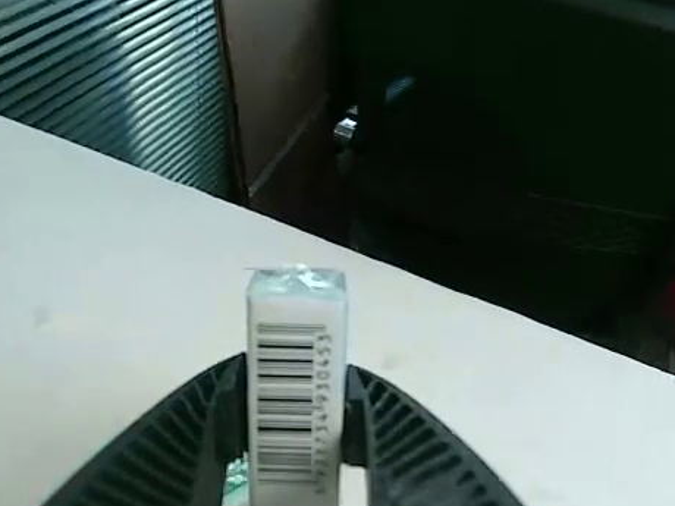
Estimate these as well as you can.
Which is nearer in depth, the surface at <335, 154> or the small white stationery box at <297, 360>?
small white stationery box at <297, 360>
How far back from the lens is the surface at <499, 270> in centimetres?
86.3
Can you measure the surface at <260, 327> to the small white stationery box at <297, 360> in centimetres?
0.9
What's the camera's distance to the surface at <647, 448> in centimetres?
47.7
Distance of the surface at <260, 327> from the lens in centimetres?
12.0
